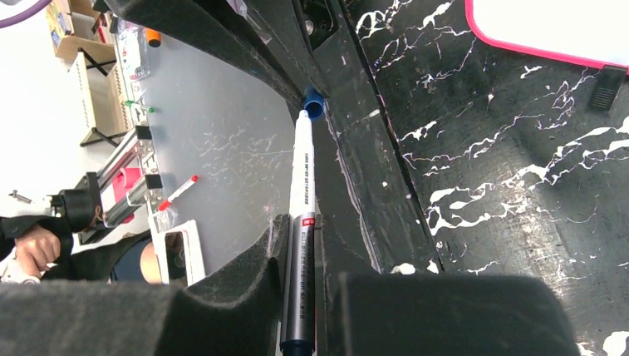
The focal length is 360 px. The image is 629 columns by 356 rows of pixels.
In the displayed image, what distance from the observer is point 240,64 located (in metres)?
0.17

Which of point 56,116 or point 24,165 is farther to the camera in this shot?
point 56,116

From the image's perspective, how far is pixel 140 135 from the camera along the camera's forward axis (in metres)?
0.74

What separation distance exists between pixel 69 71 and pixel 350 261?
259.4cm

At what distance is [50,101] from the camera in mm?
1988

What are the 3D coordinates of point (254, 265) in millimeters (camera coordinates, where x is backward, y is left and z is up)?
(-88, 15, -21)

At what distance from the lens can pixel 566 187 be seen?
0.27 metres

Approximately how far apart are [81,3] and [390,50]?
2.64 meters

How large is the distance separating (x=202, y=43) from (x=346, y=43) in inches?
11.08

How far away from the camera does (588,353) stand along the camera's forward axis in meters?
0.27

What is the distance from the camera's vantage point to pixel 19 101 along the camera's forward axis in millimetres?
1891

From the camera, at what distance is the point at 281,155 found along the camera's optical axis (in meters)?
0.48

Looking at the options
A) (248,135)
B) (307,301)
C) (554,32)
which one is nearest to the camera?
(307,301)

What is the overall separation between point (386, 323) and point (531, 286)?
0.02 m

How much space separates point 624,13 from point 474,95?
0.369ft

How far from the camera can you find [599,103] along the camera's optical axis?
239 millimetres

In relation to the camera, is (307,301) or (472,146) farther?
(472,146)

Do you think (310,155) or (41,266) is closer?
(310,155)

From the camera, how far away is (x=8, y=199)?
88.0 cm

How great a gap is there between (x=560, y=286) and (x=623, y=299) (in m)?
0.04

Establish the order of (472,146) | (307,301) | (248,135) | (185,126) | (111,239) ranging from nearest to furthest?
1. (307,301)
2. (472,146)
3. (248,135)
4. (185,126)
5. (111,239)

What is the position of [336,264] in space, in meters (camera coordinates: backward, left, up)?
(-0.088, -0.006, -0.021)

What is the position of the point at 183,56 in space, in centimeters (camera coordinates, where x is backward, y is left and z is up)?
(-64.8, 23.5, 21.8)
